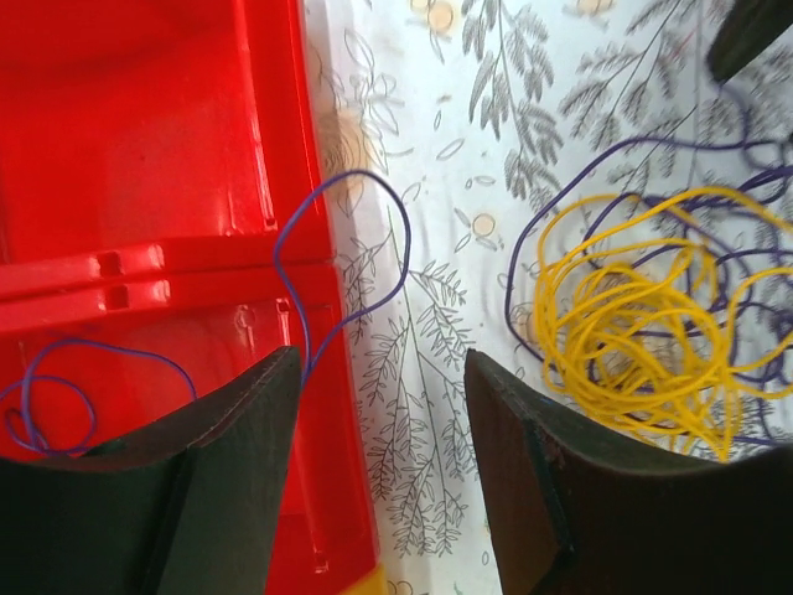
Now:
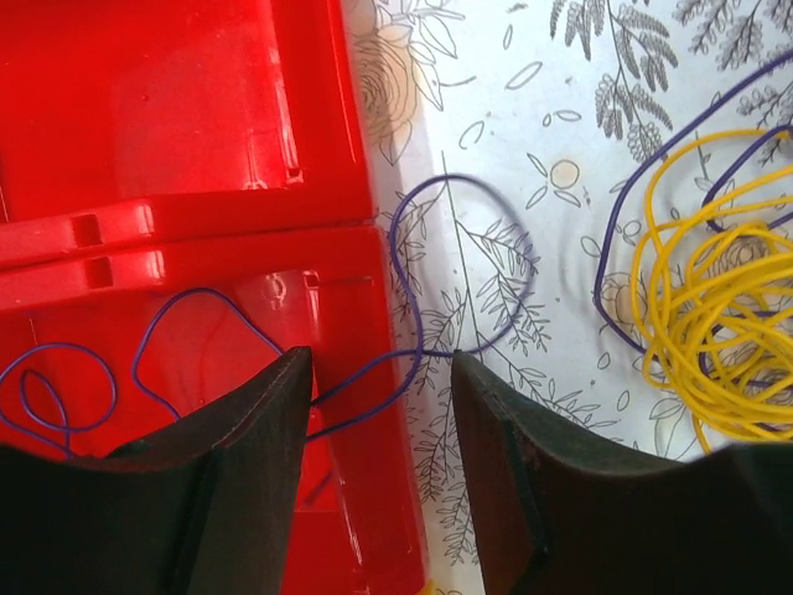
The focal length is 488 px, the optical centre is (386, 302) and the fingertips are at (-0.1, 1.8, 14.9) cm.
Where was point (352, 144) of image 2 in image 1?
[316, 199]
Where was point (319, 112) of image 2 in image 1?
[290, 175]
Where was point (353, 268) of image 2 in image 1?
[316, 299]
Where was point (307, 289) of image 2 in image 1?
[279, 314]
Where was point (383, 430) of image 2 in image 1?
[340, 437]
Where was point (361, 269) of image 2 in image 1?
[322, 300]
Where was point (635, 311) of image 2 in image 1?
[537, 332]
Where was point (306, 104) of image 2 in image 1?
[281, 170]
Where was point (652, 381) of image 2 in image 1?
[554, 387]
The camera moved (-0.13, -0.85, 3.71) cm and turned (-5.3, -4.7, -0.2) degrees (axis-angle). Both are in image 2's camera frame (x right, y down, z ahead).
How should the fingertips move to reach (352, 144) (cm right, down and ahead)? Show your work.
Same point in image 1: (316, 199)
Lens distortion: small
Without the rotation = (316, 199) rotated by (5.3, 4.7, 0.2) degrees = (356, 152)
Parallax in y = 152 - 144 = 8 px, too small to triangulate
Estimated depth ≈ 13.9 cm
Right of the camera = (x - centre x) * depth / focal length = (352 - 386) * 13.9 / 488 = -1.0 cm
Down from the camera = (y - centre y) * depth / focal length = (144 - 302) * 13.9 / 488 = -4.5 cm
From the fingertips = (right, down, depth) - fingertips = (-1.0, -4.5, 13.9) - (-0.1, 1.8, 14.9) = (-0.9, -6.3, -1.0) cm
Is that point where the fingertips would close? no
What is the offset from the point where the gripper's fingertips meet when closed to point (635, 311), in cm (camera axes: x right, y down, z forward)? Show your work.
Same point in image 1: (537, 332)
Lens distortion: small
Without the rotation = (537, 332) rotated by (5.3, 4.7, 0.2) degrees = (582, 288)
Parallax in x = 582 - 635 = -53 px
Pixels from centre = 582 - 386 = 196 px
Depth = (focal length * move right - pixels from centre * move ahead) / parallax = (488 * (-0.13) - 196 * 3.71) / (-53) = (-63.44 - 727.16) / (-53) = -790.6 / (-53) = 14.9 cm
Right of the camera = (x - centre x) * depth / focal length = (635 - 386) * 14.9 / 488 = 7.6 cm
Down from the camera = (y - centre y) * depth / focal length = (311 - 302) * 14.9 / 488 = 0.3 cm
From the fingertips = (right, down, depth) - fingertips = (7.6, 0.3, 14.9) - (-0.1, 1.8, 14.9) = (7.7, -1.5, 0.0) cm
Is that point where the fingertips would close? no
